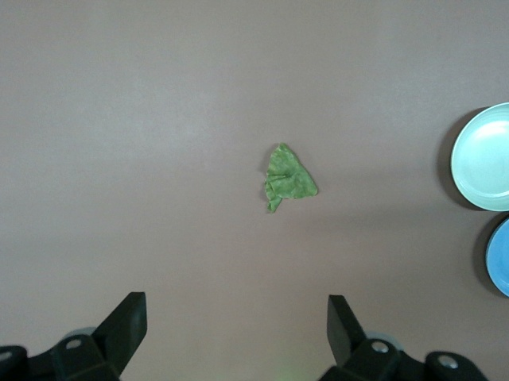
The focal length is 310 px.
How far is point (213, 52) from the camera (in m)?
0.563
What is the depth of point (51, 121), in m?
0.589
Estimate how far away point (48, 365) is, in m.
0.101
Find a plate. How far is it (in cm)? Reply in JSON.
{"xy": [479, 158], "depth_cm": 57.3}
